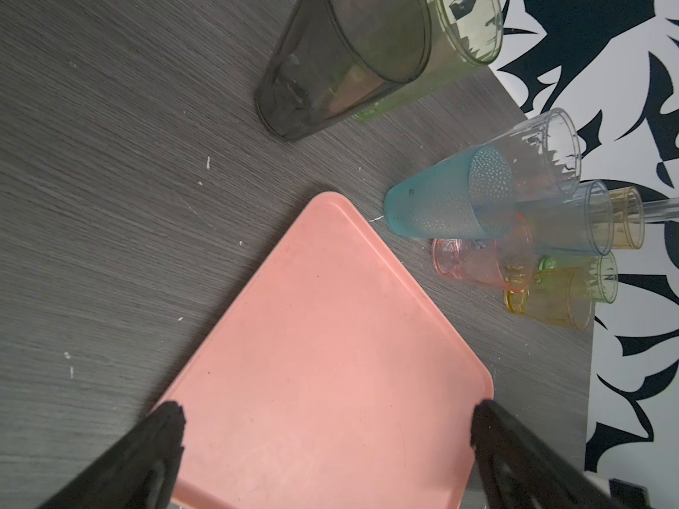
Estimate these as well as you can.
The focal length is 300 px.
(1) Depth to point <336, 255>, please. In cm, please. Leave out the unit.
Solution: 31.2
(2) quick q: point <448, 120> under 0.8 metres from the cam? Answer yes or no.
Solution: yes
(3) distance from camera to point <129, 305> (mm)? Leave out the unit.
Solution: 210
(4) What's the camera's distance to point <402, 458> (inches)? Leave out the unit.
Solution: 14.0
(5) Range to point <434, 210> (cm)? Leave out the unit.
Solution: 29.1
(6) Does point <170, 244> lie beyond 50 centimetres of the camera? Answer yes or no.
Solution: no
